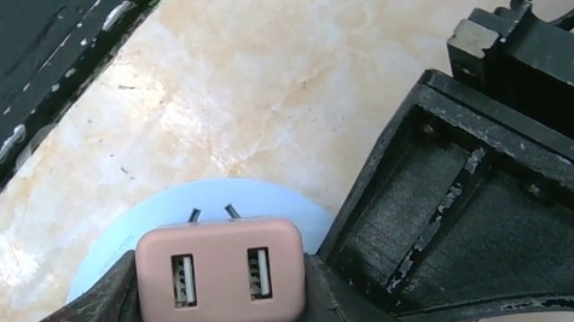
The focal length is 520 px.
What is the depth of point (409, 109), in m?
0.134
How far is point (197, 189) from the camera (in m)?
0.198
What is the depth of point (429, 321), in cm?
13.8
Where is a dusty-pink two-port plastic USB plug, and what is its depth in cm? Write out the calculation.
Location: (220, 269)
Edges: (138, 283), (302, 267)
Span in the image = sqrt((302 - 138)^2 + (283 - 267)^2) = 165 px
Real span ≈ 4.0 cm
Distance = focal length * real span / span in the image = 520 * 4.0 / 165 = 12.6 cm
